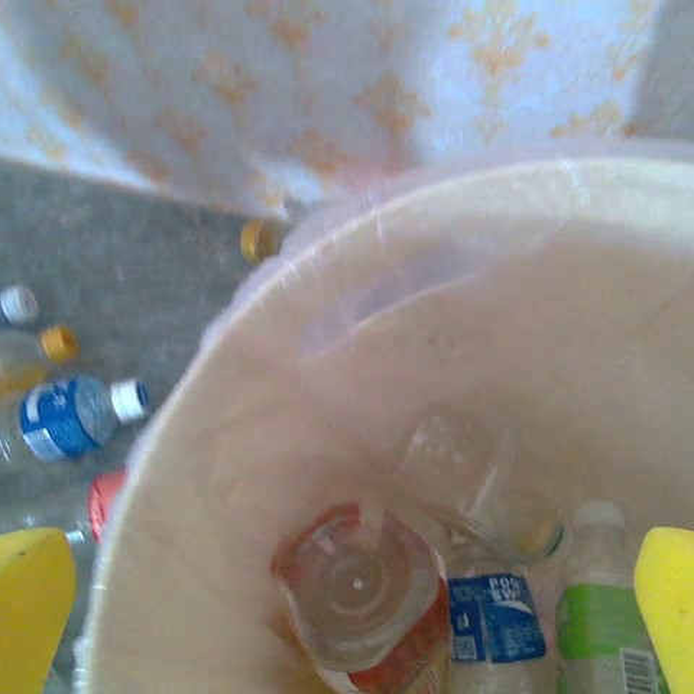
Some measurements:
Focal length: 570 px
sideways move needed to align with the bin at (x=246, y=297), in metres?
Seen from the wrist camera, the bin at (x=246, y=297) is offset from the fingertips by 0.034 metres left.

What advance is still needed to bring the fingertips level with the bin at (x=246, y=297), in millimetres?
To be level with the bin at (x=246, y=297), the gripper must still advance 97 millimetres.

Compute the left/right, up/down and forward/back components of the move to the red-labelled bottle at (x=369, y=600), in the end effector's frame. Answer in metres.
Measured from the fingertips in the tool frame, the red-labelled bottle at (x=369, y=600) lies 0.006 metres right, 0.116 metres down and 0.086 metres forward.

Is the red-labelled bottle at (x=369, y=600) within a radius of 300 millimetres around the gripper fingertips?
yes

